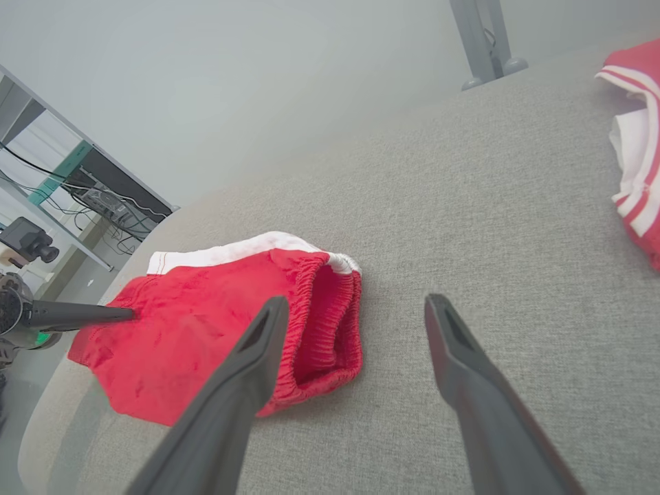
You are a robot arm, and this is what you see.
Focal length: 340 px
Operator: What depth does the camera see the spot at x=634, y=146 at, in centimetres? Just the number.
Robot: 16.6
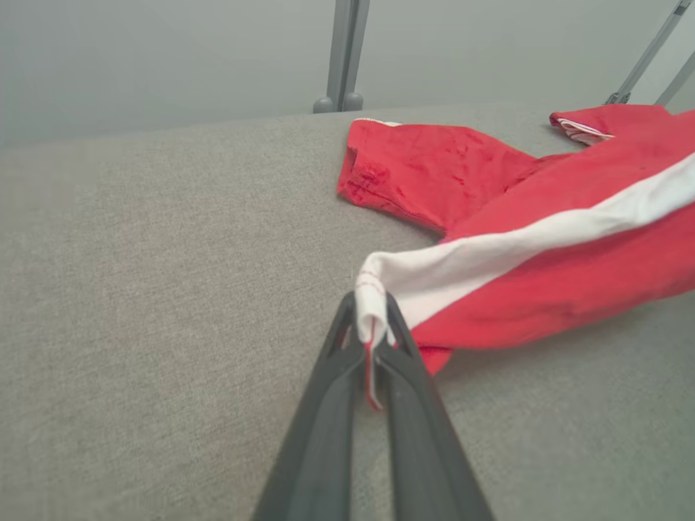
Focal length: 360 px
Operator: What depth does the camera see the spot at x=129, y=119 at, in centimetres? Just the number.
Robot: 54.1
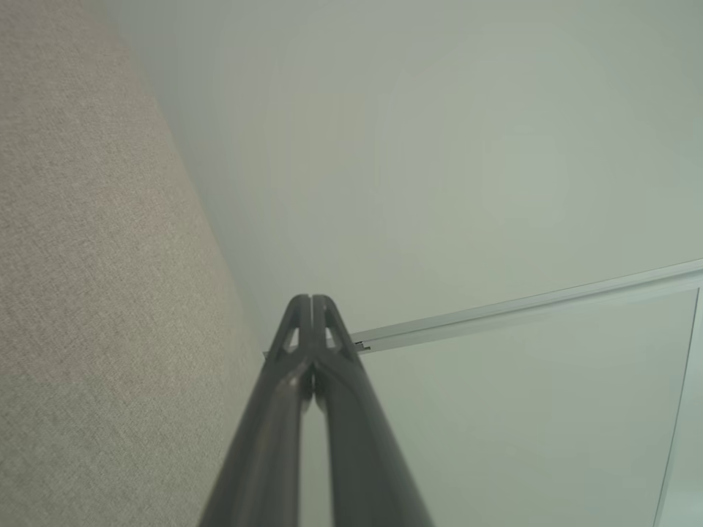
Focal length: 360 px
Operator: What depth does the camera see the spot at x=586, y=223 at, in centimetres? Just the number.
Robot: 70.6
